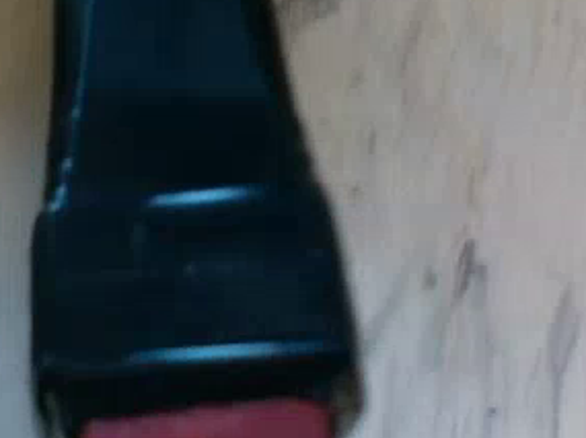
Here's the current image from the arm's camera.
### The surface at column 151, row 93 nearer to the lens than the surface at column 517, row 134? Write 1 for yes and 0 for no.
1

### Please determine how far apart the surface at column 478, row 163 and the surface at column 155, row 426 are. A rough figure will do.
About 20 cm.

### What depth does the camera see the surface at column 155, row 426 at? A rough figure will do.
About 10 cm.

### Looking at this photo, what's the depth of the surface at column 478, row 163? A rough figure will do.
About 29 cm.

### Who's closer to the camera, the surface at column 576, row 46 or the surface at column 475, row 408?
The surface at column 475, row 408.

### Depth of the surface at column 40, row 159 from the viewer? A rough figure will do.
About 28 cm.

